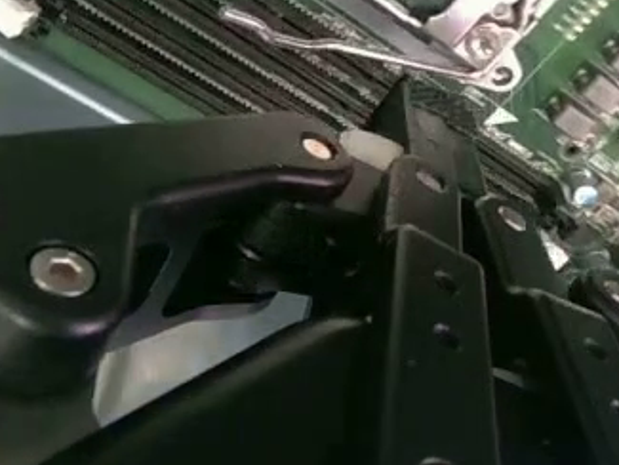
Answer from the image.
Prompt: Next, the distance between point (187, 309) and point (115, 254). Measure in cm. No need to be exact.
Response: Point (115, 254) lies at a distance from point (187, 309) of about 3 centimetres.

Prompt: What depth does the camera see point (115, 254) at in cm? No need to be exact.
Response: Point (115, 254) is at a depth of 8 centimetres.

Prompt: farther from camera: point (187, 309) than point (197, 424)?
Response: yes

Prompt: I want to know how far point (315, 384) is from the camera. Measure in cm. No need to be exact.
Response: Point (315, 384) has a depth from the camera of 8 centimetres.

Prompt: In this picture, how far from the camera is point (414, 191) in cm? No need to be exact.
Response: The scene depth at point (414, 191) is 12 centimetres.

